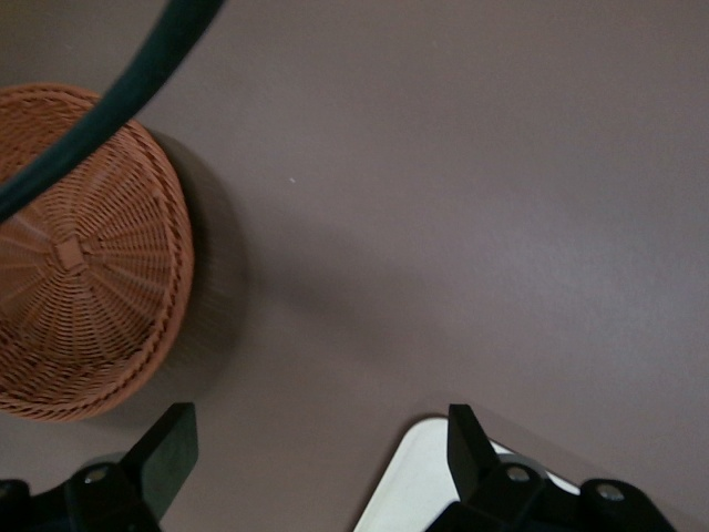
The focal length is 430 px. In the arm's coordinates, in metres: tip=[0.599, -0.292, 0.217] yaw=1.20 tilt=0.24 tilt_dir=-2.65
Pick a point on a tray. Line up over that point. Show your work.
Tray: at (415, 489)
Where the gripper would land: (386, 328)
Offset right in the image ≈ 0.023 m
Offset up in the image ≈ -0.140 m
Image right, in the arm's axes = (cos(yaw), sin(yaw)) = (cos(1.20), sin(1.20)) = (0.362, 0.932)
Image up, in the arm's axes = (-sin(yaw), cos(yaw)) = (-0.932, 0.362)
Move = offset right * image right + offset up * image up = 0.023 * (0.362, 0.932) + (-0.140) * (-0.932, 0.362) = (0.139, -0.029) m
Goal = tip + move = (0.599, -0.292) + (0.139, -0.029) = (0.738, -0.321) m
Distance to move = sqrt(0.139^2 + (-0.029)^2) = 0.142 m
Lined up to begin with (within 0.02 m)? 0.142 >= 0.02, so no
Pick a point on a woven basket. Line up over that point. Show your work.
Woven basket: at (78, 277)
Where the gripper would land: (386, 328)
Offset right in the image ≈ -0.289 m
Offset up in the image ≈ 0.048 m
Image right, in the arm's axes = (cos(yaw), sin(yaw)) = (cos(1.20), sin(1.20)) = (0.362, 0.932)
Image up, in the arm's axes = (-sin(yaw), cos(yaw)) = (-0.932, 0.362)
Move = offset right * image right + offset up * image up = -0.289 * (0.362, 0.932) + 0.048 * (-0.932, 0.362) = (-0.149, -0.252) m
Goal = tip + move = (0.599, -0.292) + (-0.149, -0.252) = (0.450, -0.544) m
Distance to move = sqrt((-0.149)^2 + (-0.252)^2) = 0.293 m
Lined up to begin with (within 0.02 m)? 0.293 >= 0.02, so no
